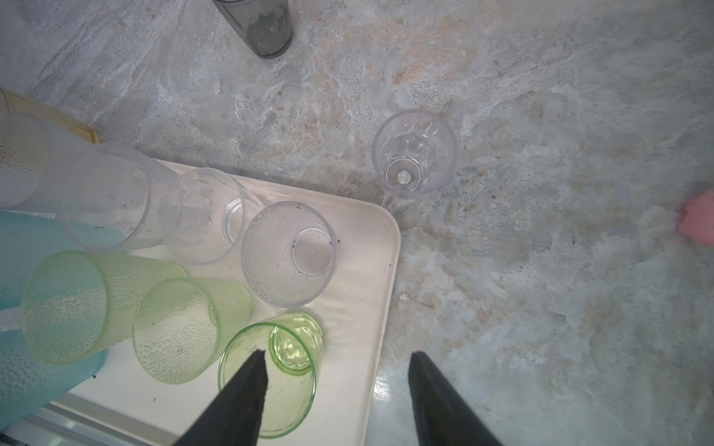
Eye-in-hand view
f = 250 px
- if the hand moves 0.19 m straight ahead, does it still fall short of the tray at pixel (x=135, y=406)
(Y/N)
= N
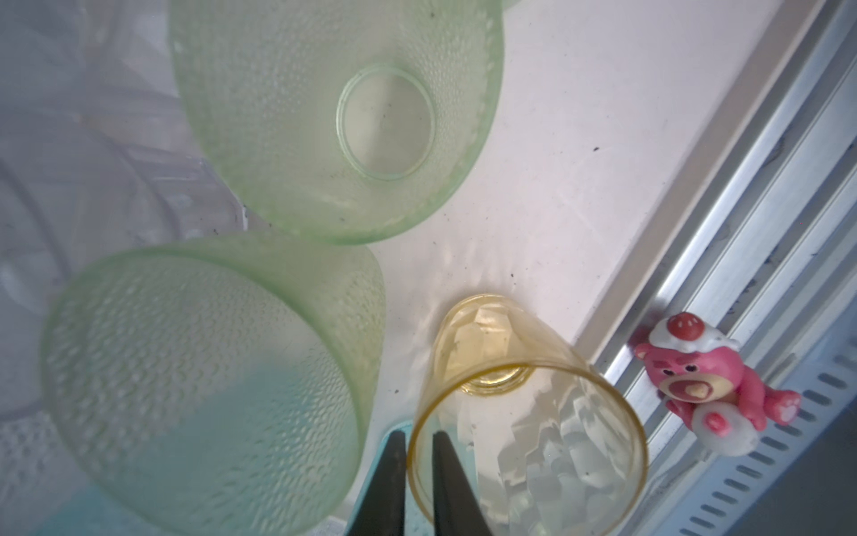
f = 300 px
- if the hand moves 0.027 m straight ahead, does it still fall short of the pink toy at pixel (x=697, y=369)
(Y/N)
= Y
